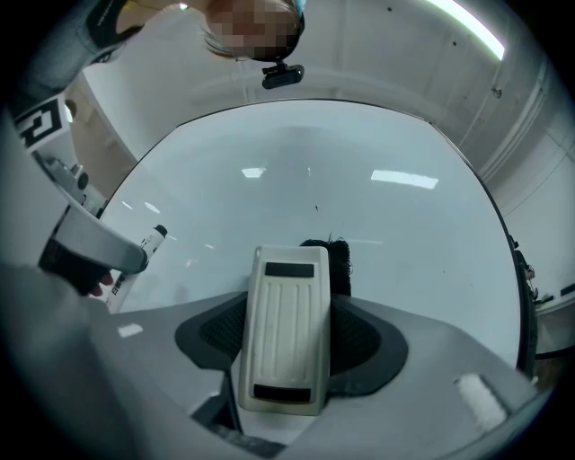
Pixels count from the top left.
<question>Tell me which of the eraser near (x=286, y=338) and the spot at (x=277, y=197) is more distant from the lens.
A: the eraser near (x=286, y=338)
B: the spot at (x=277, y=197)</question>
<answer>B</answer>
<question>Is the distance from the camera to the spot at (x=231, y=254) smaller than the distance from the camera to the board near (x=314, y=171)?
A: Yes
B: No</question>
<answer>A</answer>
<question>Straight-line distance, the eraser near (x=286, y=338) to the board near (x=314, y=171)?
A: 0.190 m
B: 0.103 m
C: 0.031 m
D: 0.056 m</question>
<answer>A</answer>
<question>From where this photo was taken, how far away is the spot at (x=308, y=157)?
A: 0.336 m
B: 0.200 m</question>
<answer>B</answer>
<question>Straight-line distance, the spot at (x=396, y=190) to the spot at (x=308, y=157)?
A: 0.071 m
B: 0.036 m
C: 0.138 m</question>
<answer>C</answer>
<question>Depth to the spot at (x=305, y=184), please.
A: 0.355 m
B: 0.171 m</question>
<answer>B</answer>
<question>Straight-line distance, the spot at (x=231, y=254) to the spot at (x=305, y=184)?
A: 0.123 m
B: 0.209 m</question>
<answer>A</answer>
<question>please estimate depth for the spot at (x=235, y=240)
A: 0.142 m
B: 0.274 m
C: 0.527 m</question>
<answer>A</answer>
